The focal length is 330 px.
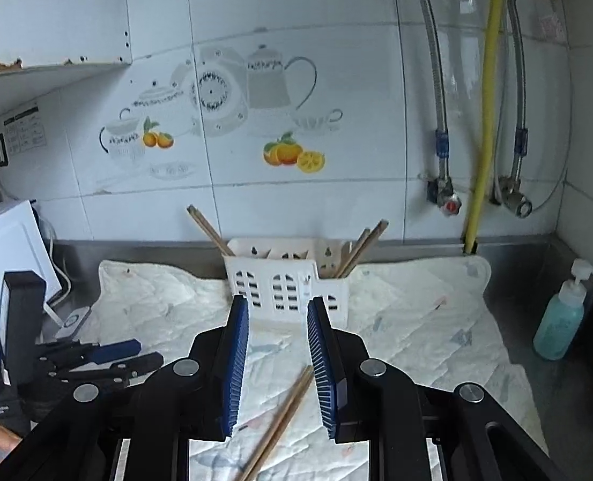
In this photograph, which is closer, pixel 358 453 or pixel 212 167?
pixel 358 453

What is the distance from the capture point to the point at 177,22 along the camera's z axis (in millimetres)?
436

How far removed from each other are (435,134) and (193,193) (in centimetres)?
42.5

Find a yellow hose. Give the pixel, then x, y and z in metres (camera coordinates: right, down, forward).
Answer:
[488,101], at (0.279, -0.193, 0.385)

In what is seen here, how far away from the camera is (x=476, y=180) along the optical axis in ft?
1.616

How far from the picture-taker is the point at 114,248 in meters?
0.639

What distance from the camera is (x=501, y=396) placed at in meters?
0.350

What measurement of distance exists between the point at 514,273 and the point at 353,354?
1.937ft

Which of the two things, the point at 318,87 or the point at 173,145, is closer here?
the point at 318,87

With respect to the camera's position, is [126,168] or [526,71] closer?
[526,71]

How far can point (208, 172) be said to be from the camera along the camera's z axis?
555 millimetres

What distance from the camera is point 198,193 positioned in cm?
57.5

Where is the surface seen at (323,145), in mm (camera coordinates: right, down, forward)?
(43, -149, 509)

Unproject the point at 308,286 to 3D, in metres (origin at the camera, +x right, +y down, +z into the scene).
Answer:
(0.017, 0.069, 0.491)

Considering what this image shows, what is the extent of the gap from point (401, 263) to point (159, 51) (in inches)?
21.73

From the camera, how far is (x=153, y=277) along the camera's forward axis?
627mm

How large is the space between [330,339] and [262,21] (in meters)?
0.497

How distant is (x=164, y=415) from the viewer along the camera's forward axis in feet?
0.202
